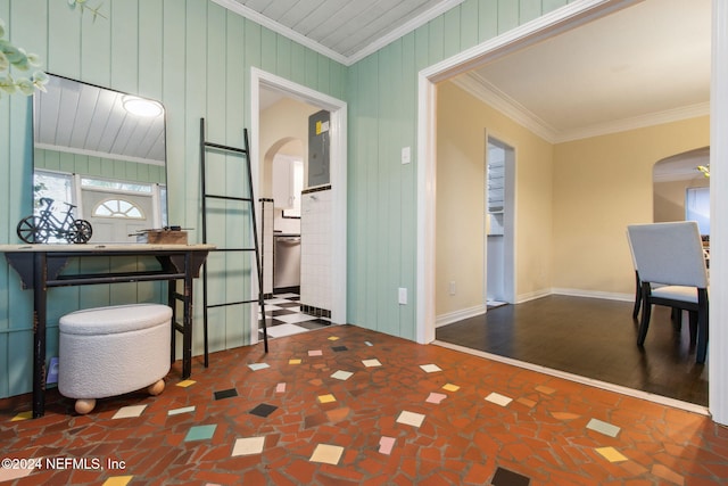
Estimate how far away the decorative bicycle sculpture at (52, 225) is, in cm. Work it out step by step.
Endpoints: (16, 227), (92, 227)
Actual span ≈ 37.7 cm
Apparent span = 92 - 16 = 76 px
Focal length ≈ 330 px
Distance = focal length * actual span / apparent span = 330 * 37.7 / 76 = 163.7 cm
